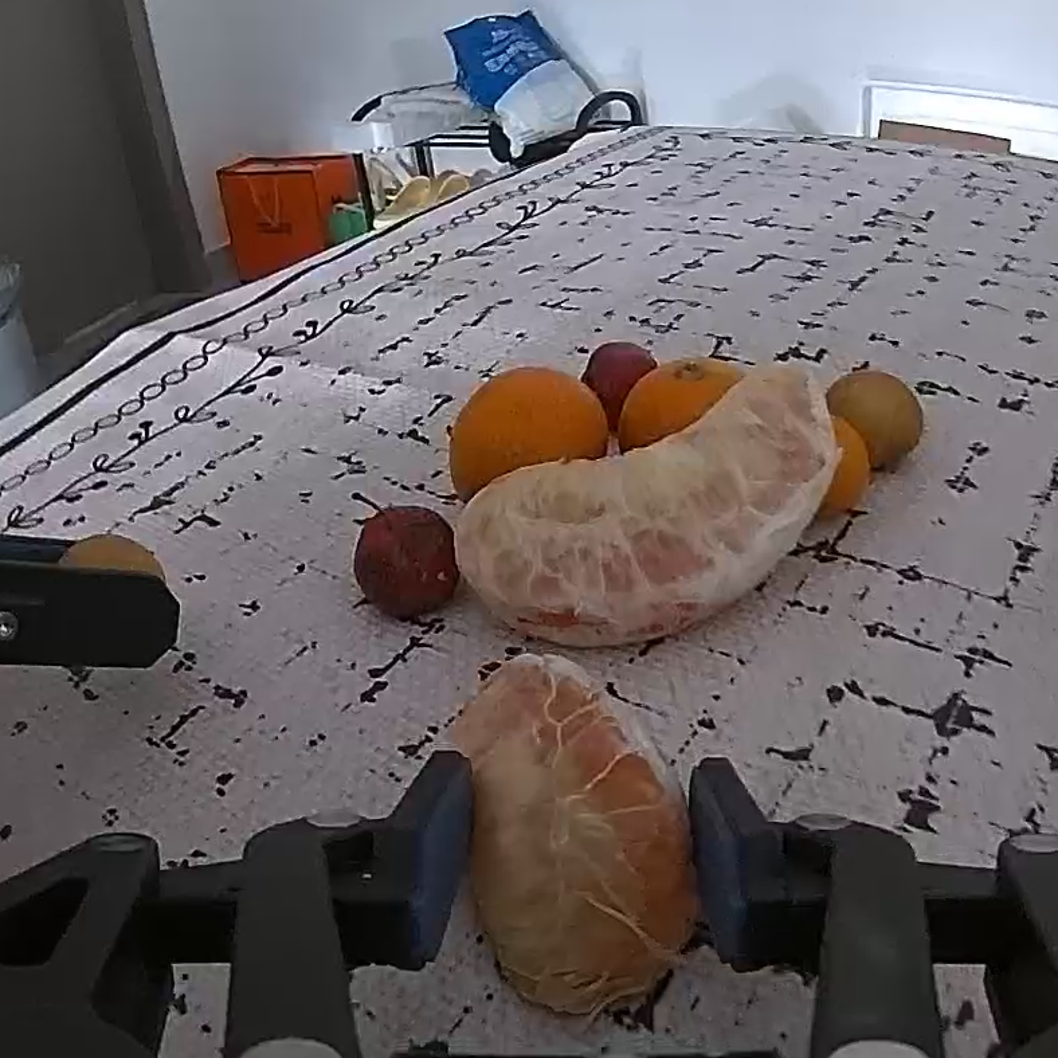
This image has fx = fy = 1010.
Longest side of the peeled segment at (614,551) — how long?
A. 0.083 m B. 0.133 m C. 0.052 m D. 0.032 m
A
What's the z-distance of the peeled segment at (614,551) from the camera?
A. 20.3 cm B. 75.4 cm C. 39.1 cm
A
